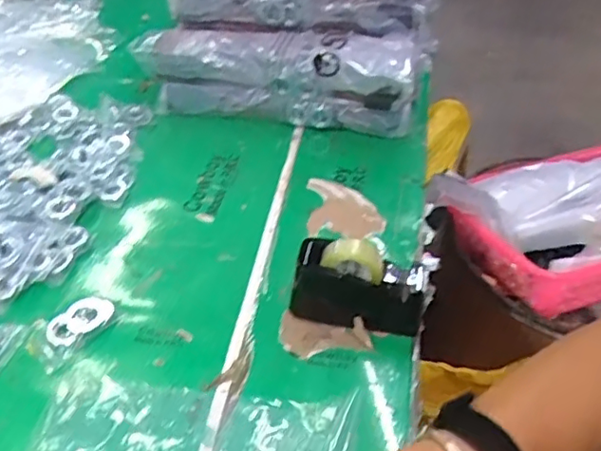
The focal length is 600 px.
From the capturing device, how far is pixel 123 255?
1.896 feet

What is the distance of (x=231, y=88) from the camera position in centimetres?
70.5

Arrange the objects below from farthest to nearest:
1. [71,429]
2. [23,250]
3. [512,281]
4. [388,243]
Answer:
1. [512,281]
2. [388,243]
3. [23,250]
4. [71,429]

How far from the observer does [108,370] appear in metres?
0.49

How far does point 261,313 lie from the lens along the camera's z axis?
535mm

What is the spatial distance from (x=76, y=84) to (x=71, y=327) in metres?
0.40

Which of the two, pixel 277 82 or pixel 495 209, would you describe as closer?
pixel 277 82

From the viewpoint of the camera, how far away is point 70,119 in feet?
2.35

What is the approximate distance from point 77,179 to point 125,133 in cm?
9.3

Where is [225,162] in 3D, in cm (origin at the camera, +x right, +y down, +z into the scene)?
(-8.6, -7.2, 68.2)

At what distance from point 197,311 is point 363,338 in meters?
0.15

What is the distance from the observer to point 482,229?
2.590 ft

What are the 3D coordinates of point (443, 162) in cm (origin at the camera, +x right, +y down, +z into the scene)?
(28.8, -12.6, 119.8)

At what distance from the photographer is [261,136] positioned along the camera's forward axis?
0.71 m

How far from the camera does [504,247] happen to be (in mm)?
724

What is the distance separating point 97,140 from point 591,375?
1.809 ft

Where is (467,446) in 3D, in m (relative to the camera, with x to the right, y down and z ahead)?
(0.090, 0.120, 0.323)

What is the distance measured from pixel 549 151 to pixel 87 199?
175.6cm

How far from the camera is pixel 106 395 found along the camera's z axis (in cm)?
47.0

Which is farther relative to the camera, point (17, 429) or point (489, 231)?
point (489, 231)

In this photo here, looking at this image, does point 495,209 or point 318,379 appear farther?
point 495,209

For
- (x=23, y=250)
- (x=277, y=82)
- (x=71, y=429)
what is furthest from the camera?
(x=277, y=82)

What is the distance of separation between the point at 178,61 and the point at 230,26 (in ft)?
0.29
